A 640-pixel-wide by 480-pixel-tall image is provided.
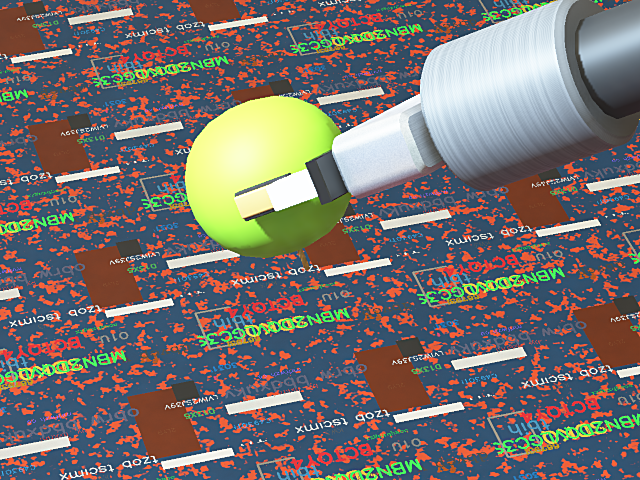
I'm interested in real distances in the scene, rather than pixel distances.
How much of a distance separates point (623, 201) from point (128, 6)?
64.6cm

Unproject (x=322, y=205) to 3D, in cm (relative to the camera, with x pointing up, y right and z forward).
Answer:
(1.5, 0.1, 123.3)

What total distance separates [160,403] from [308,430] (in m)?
0.146

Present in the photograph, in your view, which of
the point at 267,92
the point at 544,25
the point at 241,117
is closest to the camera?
the point at 544,25

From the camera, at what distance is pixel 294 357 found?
8.938 feet

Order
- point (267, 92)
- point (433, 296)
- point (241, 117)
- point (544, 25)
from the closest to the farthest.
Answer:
point (544, 25), point (241, 117), point (433, 296), point (267, 92)

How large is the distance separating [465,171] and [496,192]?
1.757 m

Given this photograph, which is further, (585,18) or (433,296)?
(433,296)

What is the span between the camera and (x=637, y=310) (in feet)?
9.130

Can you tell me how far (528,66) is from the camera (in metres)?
1.147

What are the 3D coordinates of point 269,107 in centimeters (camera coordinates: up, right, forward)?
(5.9, -2.2, 123.8)

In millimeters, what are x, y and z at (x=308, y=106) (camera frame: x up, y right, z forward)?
(60, -5, 1248)

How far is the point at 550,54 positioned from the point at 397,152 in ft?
0.258

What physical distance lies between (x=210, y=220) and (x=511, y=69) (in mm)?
166

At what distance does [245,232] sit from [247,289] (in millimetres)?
1573

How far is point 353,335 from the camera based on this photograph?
2.751 m

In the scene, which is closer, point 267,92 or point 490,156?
point 490,156

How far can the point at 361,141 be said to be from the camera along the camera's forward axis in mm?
1178

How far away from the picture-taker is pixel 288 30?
10.378 ft

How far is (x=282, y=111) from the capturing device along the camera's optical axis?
1236 millimetres

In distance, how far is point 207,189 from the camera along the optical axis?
1233mm

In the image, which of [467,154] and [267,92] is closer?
[467,154]

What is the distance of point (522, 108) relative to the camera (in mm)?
1151
